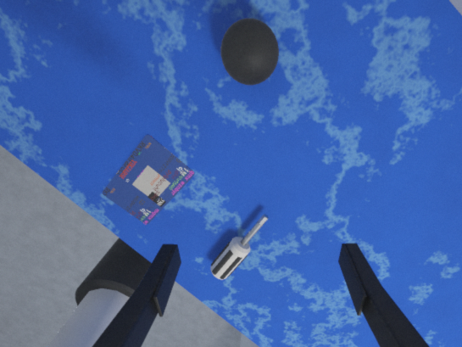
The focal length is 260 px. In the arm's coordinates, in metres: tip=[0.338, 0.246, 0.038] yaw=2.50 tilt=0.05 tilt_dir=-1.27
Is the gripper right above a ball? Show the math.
Ball: pixel (249, 51)
Going straight down, the gripper lands at: (265, 156)
Offset right in the image ≈ -0.010 m
Offset up in the image ≈ 0.082 m
Image right, in the arm's axes = (cos(yaw), sin(yaw)) = (cos(2.50), sin(2.50)) = (-0.801, 0.598)
Image up, in the arm's axes = (-sin(yaw), cos(yaw)) = (-0.598, -0.801)
Move = offset right × image right + offset up × image up = -0.010 × (-0.801, 0.598) + 0.082 × (-0.598, -0.801) = (-0.041, -0.072) m
Target = tip + move = (0.338, 0.246) + (-0.041, -0.072) = (0.297, 0.174) m
Length of the move = √((-0.041)² + (-0.072)²) = 0.083 m
Lined up (within 0.02 m)? 0.083 ≥ 0.02, so no
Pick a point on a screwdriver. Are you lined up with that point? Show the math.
Screwdriver: pixel (235, 252)
Going straight down, the gripper lands at: (265, 156)
Offset right in the image ≈ -0.029 m
Offset up in the image ≈ -0.095 m
Image right, in the arm's axes = (cos(yaw), sin(yaw)) = (cos(2.50), sin(2.50)) = (-0.801, 0.598)
Image up, in the arm's axes = (-sin(yaw), cos(yaw)) = (-0.598, -0.801)
Move = offset right × image right + offset up × image up = -0.029 × (-0.801, 0.598) + (-0.095) × (-0.598, -0.801) = (0.080, 0.059) m
Target = tip + move = (0.338, 0.246) + (0.080, 0.059) = (0.418, 0.305) m
Length of the move = √(0.080² + 0.059²) = 0.099 m
Lined up (within 0.02 m)? 0.099 ≥ 0.02, so no
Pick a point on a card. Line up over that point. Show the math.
Card: pixel (147, 180)
Going straight down, the gripper lands at: (265, 156)
Offset right in the image ≈ -0.113 m
Offset up in the image ≈ -0.026 m
Image right, in the arm's axes = (cos(yaw), sin(yaw)) = (cos(2.50), sin(2.50)) = (-0.801, 0.598)
Image up, in the arm's axes = (-sin(yaw), cos(yaw)) = (-0.598, -0.801)
Move = offset right × image right + offset up × image up = -0.113 × (-0.801, 0.598) + (-0.026) × (-0.598, -0.801) = (0.106, -0.047) m
Target = tip + move = (0.338, 0.246) + (0.106, -0.047) = (0.444, 0.199) m
Length of the move = √(0.106² + (-0.047)²) = 0.116 m
Lined up before moving (within 0.02 m)? 0.116 ≥ 0.02, so no
